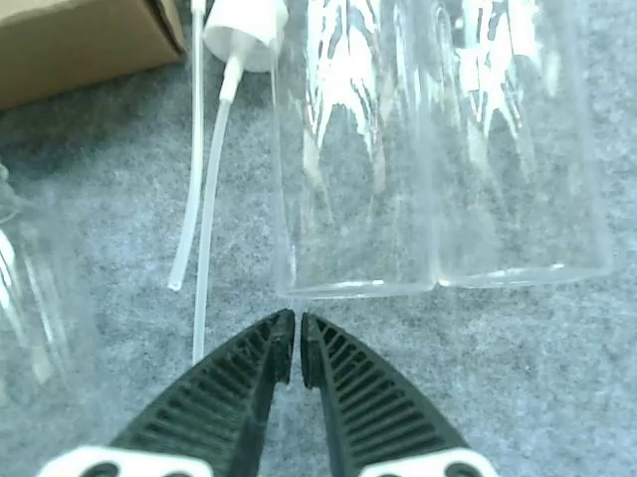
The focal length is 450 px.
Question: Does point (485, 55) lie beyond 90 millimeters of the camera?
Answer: Yes.

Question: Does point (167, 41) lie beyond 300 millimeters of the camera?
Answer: No.

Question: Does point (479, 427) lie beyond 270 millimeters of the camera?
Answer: No.

